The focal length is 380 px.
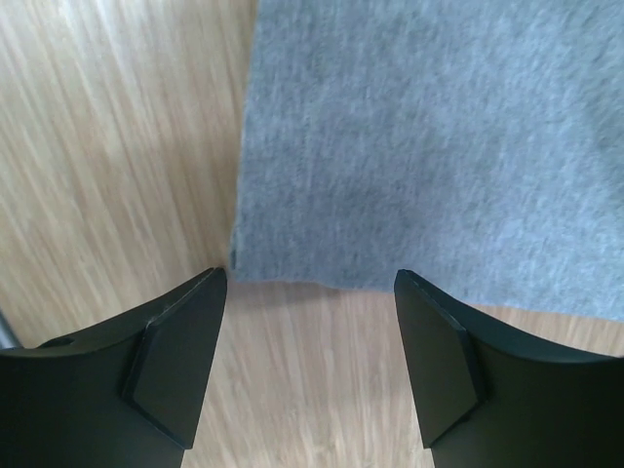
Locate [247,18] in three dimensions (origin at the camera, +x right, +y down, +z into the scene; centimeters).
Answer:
(-2.0, -6.5, 11.4)

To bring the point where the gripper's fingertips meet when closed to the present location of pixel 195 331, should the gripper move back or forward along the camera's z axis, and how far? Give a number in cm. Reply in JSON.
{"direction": "back", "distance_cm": 3.3}

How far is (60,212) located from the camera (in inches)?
5.08

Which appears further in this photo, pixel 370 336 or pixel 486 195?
pixel 370 336

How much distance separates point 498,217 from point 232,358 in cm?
13.4

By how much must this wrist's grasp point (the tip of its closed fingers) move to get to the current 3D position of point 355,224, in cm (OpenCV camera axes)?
(2.0, -2.2, 0.4)

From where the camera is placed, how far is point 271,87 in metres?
0.124

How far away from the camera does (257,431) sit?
7.82 inches

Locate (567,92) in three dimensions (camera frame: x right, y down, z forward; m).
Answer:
(0.098, -0.055, 0.146)

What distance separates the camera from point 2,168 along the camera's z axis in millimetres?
120

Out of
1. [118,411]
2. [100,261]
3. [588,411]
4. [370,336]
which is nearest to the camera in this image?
[588,411]

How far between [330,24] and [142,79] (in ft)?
0.199

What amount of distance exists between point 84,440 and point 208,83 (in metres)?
0.100

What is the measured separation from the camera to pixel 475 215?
0.534 feet

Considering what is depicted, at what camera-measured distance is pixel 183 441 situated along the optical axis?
0.108 meters

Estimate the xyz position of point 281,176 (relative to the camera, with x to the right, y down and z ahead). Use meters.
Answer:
(-0.012, -0.021, 0.139)

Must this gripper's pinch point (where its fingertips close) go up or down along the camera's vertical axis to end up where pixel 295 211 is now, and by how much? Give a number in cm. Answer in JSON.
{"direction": "up", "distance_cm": 2.7}

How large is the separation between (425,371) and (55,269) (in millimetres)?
133

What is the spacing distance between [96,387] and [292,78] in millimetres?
102

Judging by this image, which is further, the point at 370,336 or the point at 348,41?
the point at 370,336

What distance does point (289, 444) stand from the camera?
20.8cm

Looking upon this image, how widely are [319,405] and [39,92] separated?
0.586 feet

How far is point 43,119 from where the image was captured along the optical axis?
116mm

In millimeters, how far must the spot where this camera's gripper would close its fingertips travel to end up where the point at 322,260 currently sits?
13

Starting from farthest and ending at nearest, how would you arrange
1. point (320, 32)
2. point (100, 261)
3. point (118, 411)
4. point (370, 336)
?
point (370, 336), point (100, 261), point (320, 32), point (118, 411)

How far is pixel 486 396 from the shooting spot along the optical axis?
0.235 feet
